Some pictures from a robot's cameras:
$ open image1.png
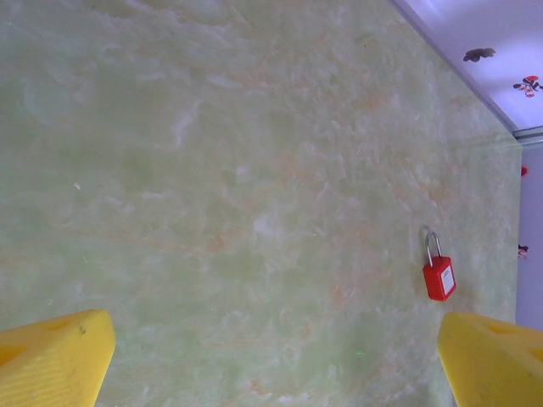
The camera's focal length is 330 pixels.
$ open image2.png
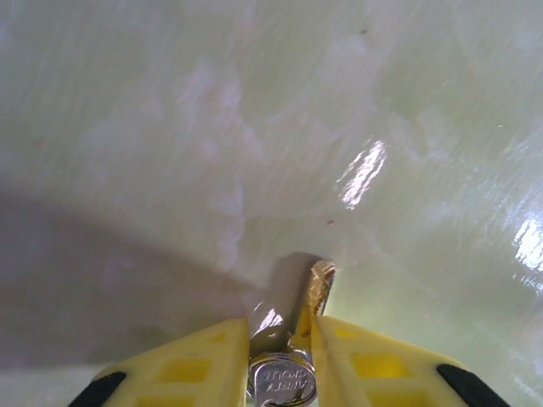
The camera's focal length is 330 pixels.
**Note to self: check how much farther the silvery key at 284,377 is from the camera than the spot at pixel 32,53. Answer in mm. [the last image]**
29mm

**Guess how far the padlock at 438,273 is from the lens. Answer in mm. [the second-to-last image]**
413mm

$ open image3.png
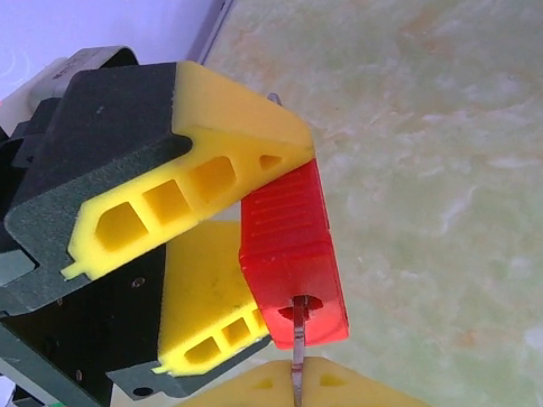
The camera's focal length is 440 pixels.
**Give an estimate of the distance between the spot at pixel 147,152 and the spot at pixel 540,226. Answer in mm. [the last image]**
266mm

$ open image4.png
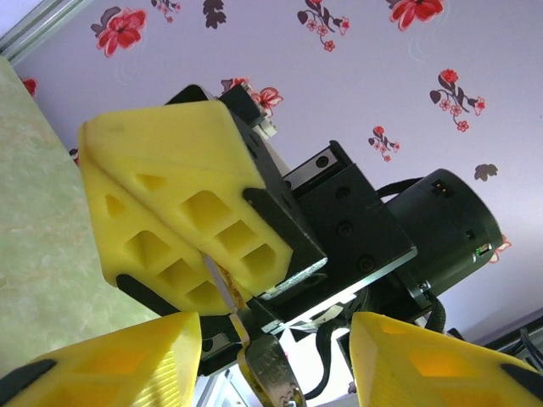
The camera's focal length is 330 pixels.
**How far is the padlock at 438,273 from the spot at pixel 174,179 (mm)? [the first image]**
347mm

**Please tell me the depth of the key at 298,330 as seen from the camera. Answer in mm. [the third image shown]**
98mm

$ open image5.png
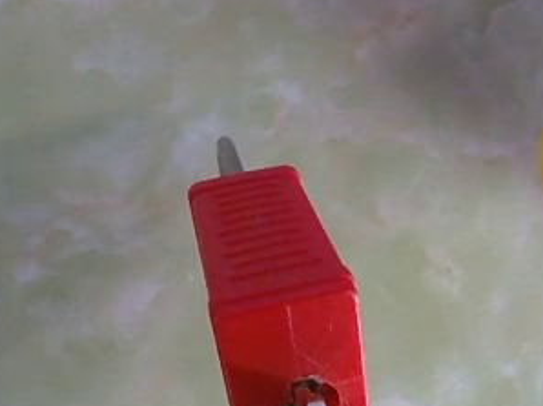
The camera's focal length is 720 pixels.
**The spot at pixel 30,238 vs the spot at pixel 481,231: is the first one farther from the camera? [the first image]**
no

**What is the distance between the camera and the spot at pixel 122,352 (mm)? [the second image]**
90mm

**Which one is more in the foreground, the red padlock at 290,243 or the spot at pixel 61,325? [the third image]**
the red padlock at 290,243

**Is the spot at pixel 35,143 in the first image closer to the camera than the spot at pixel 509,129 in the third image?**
yes

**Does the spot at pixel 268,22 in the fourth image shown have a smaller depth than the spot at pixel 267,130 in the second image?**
no

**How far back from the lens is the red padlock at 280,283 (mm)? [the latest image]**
100mm

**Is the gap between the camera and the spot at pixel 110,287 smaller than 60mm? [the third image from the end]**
no

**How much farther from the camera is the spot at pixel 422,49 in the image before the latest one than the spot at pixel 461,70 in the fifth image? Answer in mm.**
367mm

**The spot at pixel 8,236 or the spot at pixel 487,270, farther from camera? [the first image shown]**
the spot at pixel 487,270

